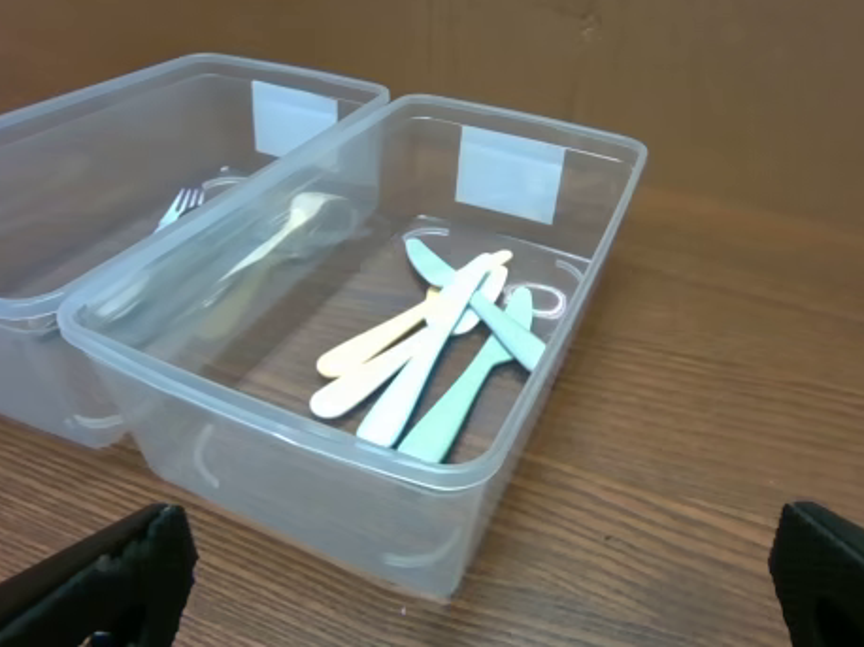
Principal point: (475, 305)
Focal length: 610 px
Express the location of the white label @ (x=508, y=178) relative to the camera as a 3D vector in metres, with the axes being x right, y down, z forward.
(0.025, -0.097, 0.467)
